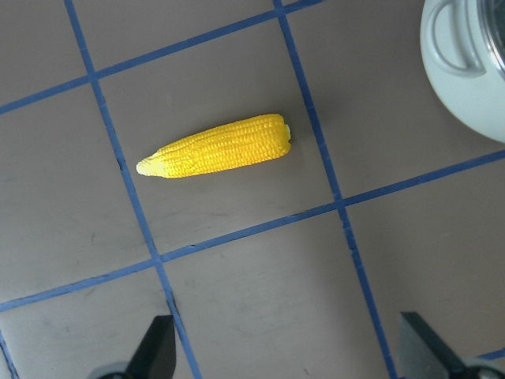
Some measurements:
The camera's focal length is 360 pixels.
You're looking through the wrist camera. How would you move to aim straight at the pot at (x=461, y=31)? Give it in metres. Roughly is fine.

0.17 to the right; 0.18 up

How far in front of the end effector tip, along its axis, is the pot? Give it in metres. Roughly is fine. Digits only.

0.17

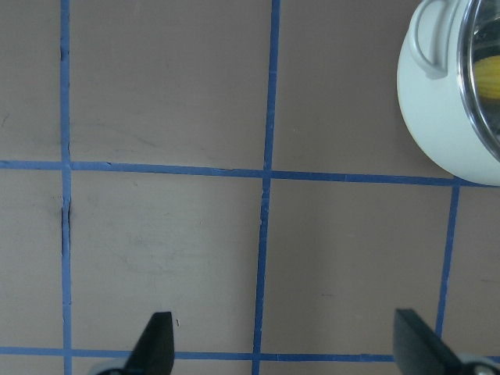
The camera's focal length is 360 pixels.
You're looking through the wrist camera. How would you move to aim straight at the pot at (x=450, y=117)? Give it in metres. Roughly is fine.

0.17 to the right; 0.10 up

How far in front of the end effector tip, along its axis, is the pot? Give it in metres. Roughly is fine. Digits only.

0.18

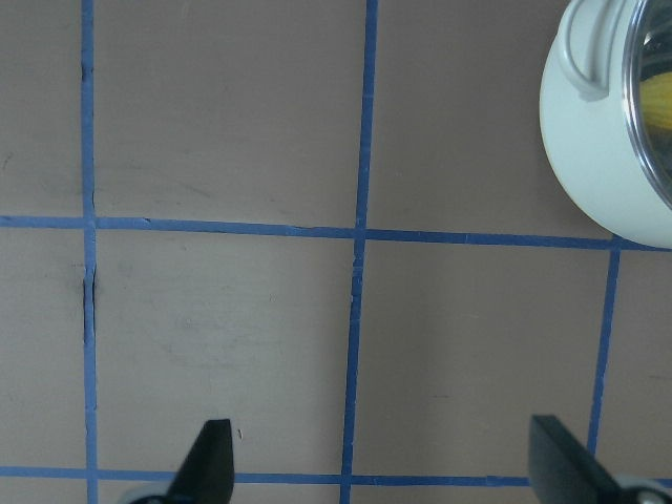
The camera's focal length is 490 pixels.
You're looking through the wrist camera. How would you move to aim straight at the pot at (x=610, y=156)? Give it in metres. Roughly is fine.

0.17 to the right; 0.10 up

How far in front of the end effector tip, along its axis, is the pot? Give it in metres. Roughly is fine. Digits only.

0.18

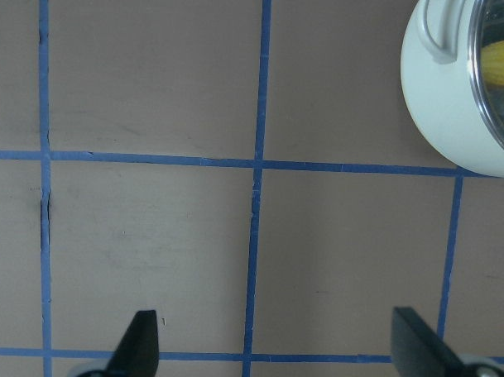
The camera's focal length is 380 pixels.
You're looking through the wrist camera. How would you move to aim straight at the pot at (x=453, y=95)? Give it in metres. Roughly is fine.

0.17 to the right; 0.11 up

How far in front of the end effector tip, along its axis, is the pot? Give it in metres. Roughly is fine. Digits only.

0.18

